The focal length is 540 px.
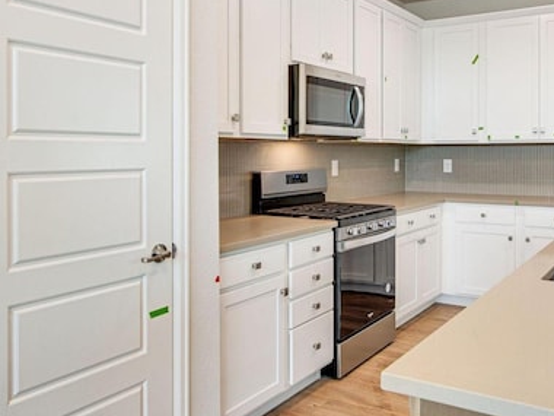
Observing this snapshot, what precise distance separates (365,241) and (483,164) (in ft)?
6.86

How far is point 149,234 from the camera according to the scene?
1.87m

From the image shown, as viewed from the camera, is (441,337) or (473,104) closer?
(441,337)

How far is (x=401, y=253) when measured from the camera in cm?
361

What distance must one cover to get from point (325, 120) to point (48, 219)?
1.87 meters

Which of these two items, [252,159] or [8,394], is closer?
[8,394]

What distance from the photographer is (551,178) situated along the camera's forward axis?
14.0 feet

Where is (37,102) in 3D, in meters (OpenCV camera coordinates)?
(-0.65, -0.29, 1.56)

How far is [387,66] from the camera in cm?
392

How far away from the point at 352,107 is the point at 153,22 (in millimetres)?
1792

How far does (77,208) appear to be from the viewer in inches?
66.1

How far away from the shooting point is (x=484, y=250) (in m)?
4.06

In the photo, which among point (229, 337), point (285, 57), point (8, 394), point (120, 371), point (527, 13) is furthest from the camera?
point (527, 13)

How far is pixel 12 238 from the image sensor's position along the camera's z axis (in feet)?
5.04

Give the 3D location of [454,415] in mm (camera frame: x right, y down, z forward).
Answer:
(283, 329, 864)

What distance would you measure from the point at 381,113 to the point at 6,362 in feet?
9.71

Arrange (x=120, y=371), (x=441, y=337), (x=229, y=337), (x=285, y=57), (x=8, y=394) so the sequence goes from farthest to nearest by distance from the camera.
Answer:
(x=285, y=57)
(x=229, y=337)
(x=120, y=371)
(x=8, y=394)
(x=441, y=337)

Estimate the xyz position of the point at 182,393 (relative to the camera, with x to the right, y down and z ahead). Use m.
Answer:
(-0.32, 0.65, 2.01)

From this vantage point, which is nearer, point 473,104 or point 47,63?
point 47,63

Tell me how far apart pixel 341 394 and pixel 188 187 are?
1.50 m

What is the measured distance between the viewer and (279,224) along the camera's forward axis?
2838mm

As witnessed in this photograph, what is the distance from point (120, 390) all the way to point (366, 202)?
8.94 ft

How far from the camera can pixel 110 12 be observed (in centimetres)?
170
